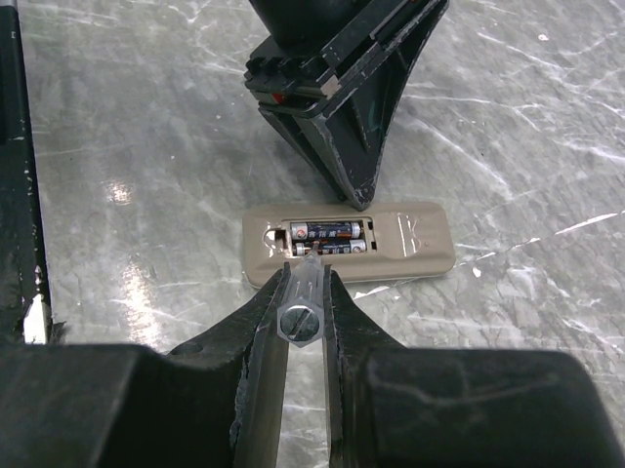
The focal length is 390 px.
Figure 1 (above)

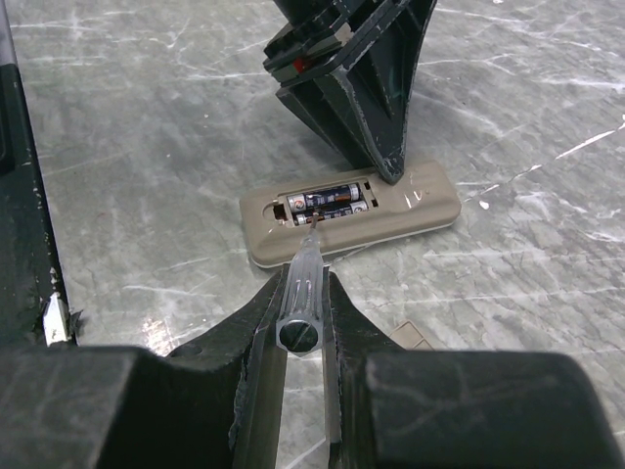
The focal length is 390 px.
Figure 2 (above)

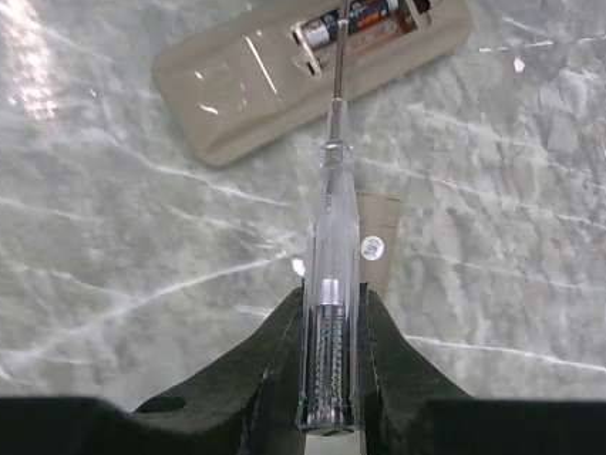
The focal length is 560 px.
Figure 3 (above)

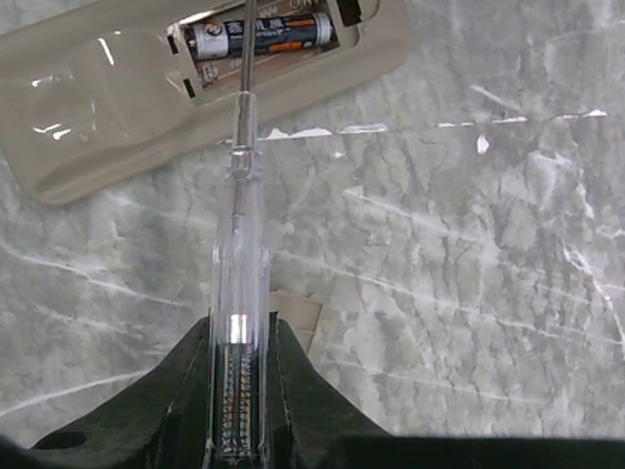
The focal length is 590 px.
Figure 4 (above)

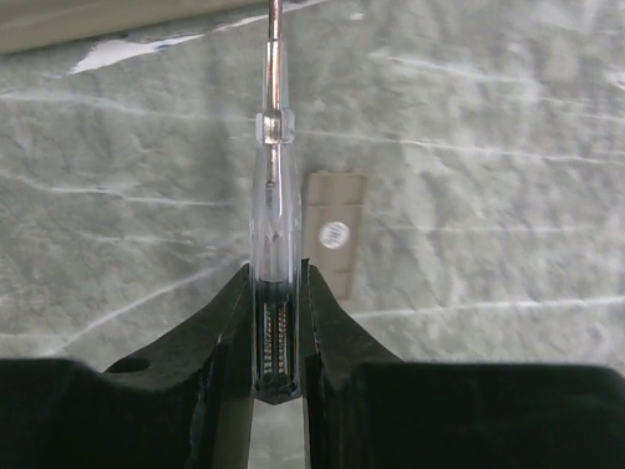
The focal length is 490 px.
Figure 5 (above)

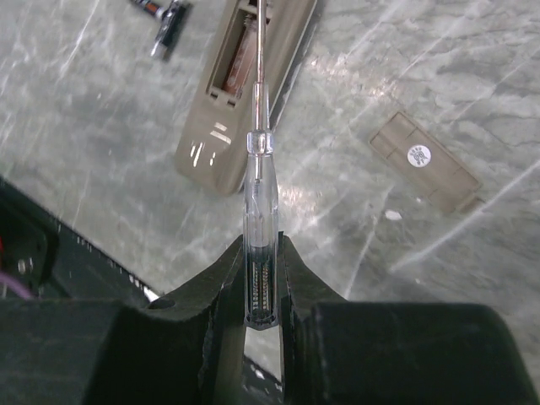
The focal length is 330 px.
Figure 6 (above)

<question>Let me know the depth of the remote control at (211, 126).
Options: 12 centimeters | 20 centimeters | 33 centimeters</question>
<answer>20 centimeters</answer>
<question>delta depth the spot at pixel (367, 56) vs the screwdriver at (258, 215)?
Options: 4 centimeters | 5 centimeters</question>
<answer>5 centimeters</answer>
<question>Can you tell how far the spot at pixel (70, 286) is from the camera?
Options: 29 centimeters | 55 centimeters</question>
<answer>29 centimeters</answer>
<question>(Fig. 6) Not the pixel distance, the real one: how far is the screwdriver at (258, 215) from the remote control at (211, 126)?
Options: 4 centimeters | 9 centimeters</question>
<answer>9 centimeters</answer>
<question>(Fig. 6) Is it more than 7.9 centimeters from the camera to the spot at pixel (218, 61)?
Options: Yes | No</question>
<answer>Yes</answer>
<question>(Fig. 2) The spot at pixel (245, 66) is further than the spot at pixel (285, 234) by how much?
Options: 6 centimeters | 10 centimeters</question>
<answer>10 centimeters</answer>
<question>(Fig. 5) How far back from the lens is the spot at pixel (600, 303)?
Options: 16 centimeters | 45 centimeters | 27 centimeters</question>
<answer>27 centimeters</answer>
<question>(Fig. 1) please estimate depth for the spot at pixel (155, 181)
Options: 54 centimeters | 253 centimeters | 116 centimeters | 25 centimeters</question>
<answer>25 centimeters</answer>
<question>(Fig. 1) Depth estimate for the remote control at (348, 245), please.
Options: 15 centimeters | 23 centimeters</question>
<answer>23 centimeters</answer>
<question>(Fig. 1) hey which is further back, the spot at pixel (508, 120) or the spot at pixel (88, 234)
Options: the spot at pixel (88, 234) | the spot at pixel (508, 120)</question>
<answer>the spot at pixel (508, 120)</answer>
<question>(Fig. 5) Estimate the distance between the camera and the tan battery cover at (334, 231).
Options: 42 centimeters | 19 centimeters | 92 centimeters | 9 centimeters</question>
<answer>19 centimeters</answer>
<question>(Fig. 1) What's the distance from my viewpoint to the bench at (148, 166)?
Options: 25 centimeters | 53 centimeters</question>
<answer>25 centimeters</answer>
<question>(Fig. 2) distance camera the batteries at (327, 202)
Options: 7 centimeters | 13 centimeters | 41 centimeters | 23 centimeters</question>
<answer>23 centimeters</answer>
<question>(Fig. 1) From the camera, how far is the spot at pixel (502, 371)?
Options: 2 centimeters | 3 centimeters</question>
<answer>3 centimeters</answer>
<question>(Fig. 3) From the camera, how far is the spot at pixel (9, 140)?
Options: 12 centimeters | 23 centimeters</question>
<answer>23 centimeters</answer>
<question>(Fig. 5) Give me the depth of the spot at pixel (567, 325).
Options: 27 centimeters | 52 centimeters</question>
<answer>27 centimeters</answer>
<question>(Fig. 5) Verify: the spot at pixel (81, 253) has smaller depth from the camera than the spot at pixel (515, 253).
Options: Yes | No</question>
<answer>Yes</answer>
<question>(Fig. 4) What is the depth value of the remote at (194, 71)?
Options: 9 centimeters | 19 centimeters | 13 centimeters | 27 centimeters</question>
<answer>19 centimeters</answer>
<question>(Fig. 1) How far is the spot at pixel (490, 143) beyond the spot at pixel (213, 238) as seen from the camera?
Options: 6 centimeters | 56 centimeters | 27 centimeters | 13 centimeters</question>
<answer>6 centimeters</answer>
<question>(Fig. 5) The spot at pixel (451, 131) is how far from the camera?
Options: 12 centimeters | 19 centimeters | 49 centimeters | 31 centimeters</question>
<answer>19 centimeters</answer>
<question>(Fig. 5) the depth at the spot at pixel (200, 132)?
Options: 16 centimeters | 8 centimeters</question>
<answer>16 centimeters</answer>
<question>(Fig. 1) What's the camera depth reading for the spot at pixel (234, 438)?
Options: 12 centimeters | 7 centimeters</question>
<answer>7 centimeters</answer>
